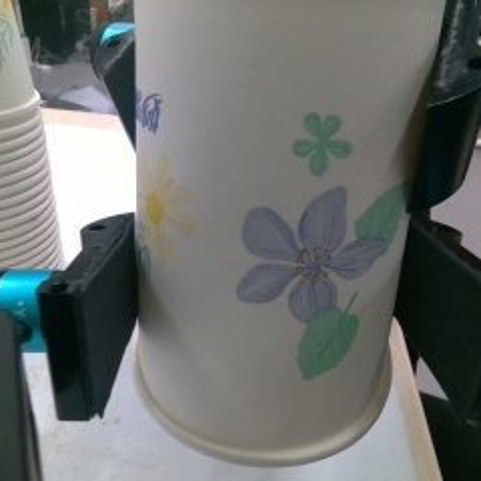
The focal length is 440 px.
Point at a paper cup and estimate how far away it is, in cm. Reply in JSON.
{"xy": [283, 83], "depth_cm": 6.4}
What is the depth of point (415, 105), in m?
0.07
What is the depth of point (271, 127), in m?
0.07
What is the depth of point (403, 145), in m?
0.07
